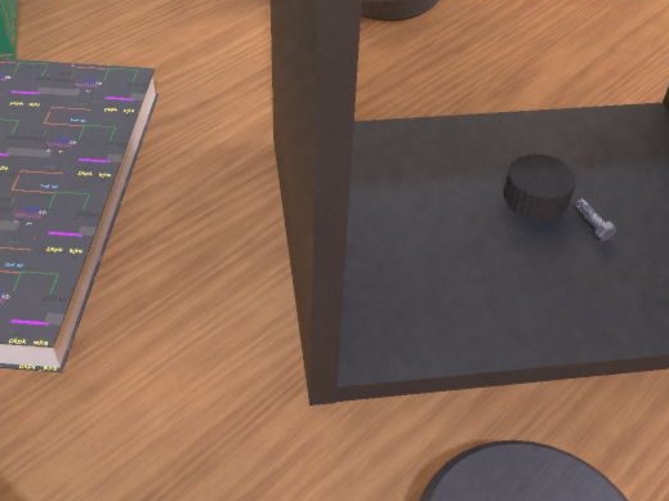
The estimated depth of the cap at 539,187 from the camera is 42.8 centimetres.
The camera is separated from the bolt at 596,220 by 42.5 centimetres.
The cap at 539,187 lies at a distance from the bolt at 596,220 of about 3.3 centimetres.
The spot at pixel 449,465 lies at roughly 31.4 centimetres from the camera.
Between the spot at pixel 14,5 and the spot at pixel 498,302, the one lying at greater depth is the spot at pixel 14,5.
A straight line from the spot at pixel 449,465 to the spot at pixel 426,448 would be 4.2 centimetres long.
A straight line from the spot at pixel 257,16 to the spot at pixel 65,16 would be 13.2 centimetres long.
